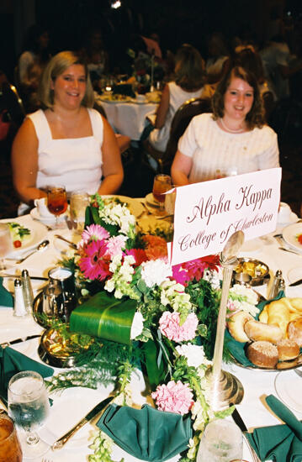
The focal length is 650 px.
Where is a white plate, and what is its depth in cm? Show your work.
Pixel: (71, 415)
Endpoints: (50, 443), (91, 389)
Size in the image = sqrt((91 - 50)^2 + (443 - 389)^2) = 68 px
Real size: about 13.5 cm
Distance = focal length * real size / size in the image = 650 * 13.5 / 68 = 129.0 cm
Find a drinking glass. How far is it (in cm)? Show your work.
Pixel: (29, 410)
Endpoints: (24, 370), (34, 458)
Size in the image = sqrt((34 - 24)^2 + (458 - 370)^2) = 89 px
Real size: about 16.4 cm
Distance = focal length * real size / size in the image = 650 * 16.4 / 89 = 119.8 cm
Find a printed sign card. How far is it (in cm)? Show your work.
Pixel: (224, 212)
Endpoints: (172, 243), (280, 181)
Size in the image = sqrt((280 - 172)^2 + (243 - 181)^2) = 125 px
Real size: about 23.8 cm
Distance = focal length * real size / size in the image = 650 * 23.8 / 125 = 123.8 cm
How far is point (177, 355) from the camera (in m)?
1.220
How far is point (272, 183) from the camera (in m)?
1.311
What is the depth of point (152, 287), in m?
1.258
